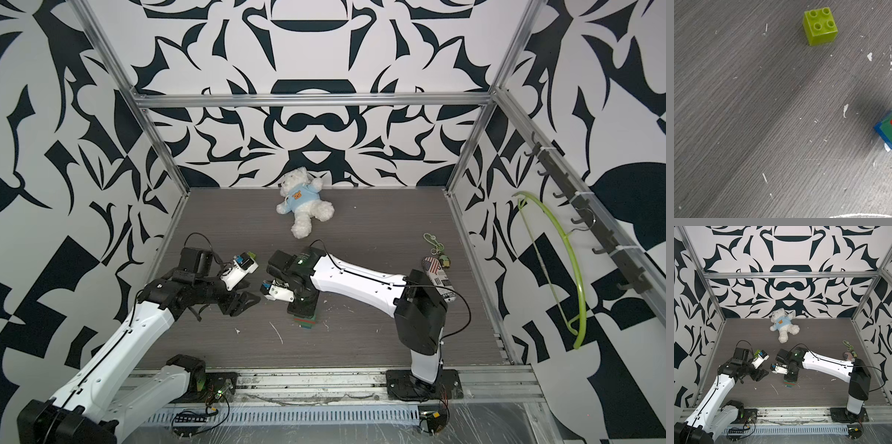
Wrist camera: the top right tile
Q1. I'd like to know the width of the small lime brick @ (819, 25). (in centimeters) Just the number.
A1. 3.5

Q2. Estimate the camera's range to the small lime brick @ (819, 25). (in centimeters) Just the number.
A2. 25.4

